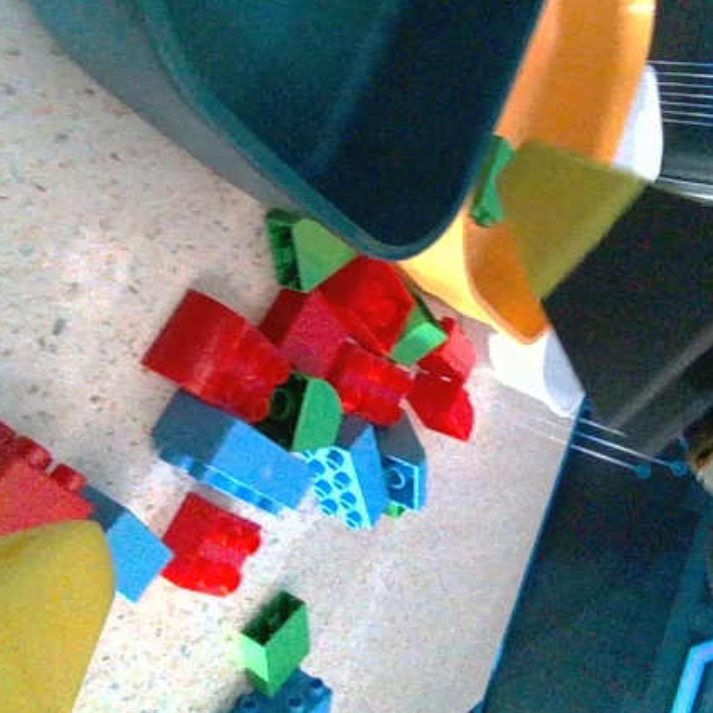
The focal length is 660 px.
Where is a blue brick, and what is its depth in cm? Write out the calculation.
Location: (199, 439)
Edge pixels: (216, 487), (248, 423)
Apparent size = sqrt((248 - 216)^2 + (487 - 423)^2) = 72 px
Physical size: about 2.7 cm
Depth = focal length * physical size / apparent size = 660 * 2.7 / 72 = 24.8 cm
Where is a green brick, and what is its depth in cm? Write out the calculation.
Location: (278, 636)
Edge pixels: (249, 674), (305, 605)
Apparent size = sqrt((305 - 249)^2 + (674 - 605)^2) = 89 px
Physical size: about 4.2 cm
Depth = focal length * physical size / apparent size = 660 * 4.2 / 89 = 31.1 cm
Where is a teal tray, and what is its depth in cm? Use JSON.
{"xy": [360, 91], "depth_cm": 27.1}
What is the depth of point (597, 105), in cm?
41.7
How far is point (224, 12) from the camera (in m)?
0.213
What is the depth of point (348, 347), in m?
0.303
